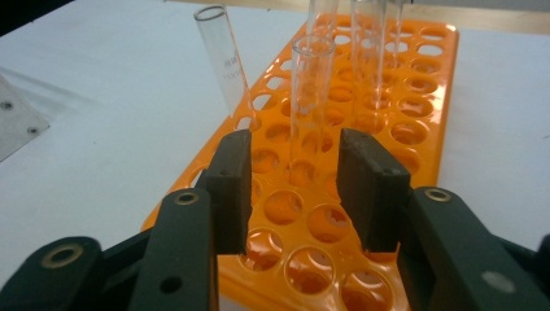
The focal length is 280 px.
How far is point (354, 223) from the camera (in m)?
0.087
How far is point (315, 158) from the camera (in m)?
0.151
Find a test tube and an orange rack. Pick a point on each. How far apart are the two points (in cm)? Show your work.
Test tube: pixel (210, 16), depth ≈ 12.6 cm
Orange rack: pixel (306, 268), depth ≈ 11.6 cm
Difference in the image plane ≈ 11.7 cm
Depth difference = 12.6 - 11.6 = 1.0 cm
Straight-line distance = √(difference in the image plane² + depth difference²) = √(11.7² + 1.0²) = 11.7 cm
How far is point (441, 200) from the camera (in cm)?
7.0
